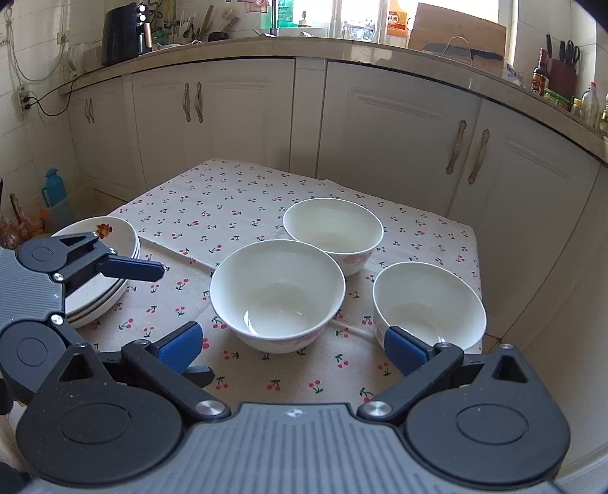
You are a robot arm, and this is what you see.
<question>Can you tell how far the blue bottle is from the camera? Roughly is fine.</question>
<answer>From the lens, the blue bottle is about 113cm away.</answer>
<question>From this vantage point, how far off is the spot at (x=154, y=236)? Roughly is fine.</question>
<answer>The depth of the spot at (x=154, y=236) is 36cm.</answer>
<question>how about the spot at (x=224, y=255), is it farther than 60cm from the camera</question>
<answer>No</answer>
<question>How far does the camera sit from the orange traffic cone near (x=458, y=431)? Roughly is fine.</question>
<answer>There isn't an orange traffic cone in this view.</answer>
